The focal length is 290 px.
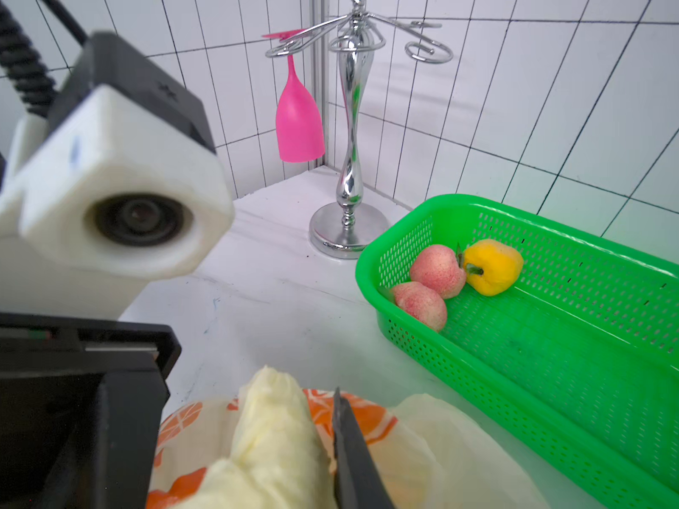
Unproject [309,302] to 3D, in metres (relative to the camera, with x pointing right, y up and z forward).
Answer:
(-0.047, -0.067, 0.426)

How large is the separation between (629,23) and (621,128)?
0.099 metres

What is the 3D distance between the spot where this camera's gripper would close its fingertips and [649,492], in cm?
24.4

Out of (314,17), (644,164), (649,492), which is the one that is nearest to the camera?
(649,492)

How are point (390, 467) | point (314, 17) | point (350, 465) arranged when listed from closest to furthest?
1. point (350, 465)
2. point (390, 467)
3. point (314, 17)

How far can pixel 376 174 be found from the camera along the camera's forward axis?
0.668 metres

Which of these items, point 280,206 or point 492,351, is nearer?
point 492,351

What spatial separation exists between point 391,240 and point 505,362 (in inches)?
7.62

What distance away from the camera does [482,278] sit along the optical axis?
41.2 centimetres

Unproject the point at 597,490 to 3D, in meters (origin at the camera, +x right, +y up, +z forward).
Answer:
(0.215, -0.184, 0.258)

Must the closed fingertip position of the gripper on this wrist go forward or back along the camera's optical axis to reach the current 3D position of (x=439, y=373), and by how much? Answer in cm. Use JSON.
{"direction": "forward", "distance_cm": 23.5}

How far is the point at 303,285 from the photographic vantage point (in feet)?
1.482

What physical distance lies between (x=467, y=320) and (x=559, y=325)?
118 mm

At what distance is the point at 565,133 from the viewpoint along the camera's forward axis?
0.400 metres

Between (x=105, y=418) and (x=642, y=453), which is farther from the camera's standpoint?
(x=642, y=453)

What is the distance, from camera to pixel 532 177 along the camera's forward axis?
445 mm

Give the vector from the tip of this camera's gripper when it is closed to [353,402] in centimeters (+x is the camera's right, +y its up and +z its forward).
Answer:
(1.3, -1.2, 3.6)

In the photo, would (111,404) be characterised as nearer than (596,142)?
Yes

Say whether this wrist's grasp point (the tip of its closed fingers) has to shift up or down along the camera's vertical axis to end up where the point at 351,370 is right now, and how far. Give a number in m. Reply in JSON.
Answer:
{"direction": "down", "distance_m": 0.081}

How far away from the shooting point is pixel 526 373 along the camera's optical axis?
356mm

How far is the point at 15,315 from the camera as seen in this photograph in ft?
0.249

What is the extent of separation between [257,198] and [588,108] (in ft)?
1.875

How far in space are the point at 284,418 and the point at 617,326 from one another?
1.539 feet

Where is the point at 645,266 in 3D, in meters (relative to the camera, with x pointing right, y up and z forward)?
(0.340, -0.012, 0.349)

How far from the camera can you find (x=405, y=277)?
439 millimetres

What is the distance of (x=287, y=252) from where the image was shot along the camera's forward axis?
0.512m

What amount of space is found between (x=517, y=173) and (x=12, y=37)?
529mm
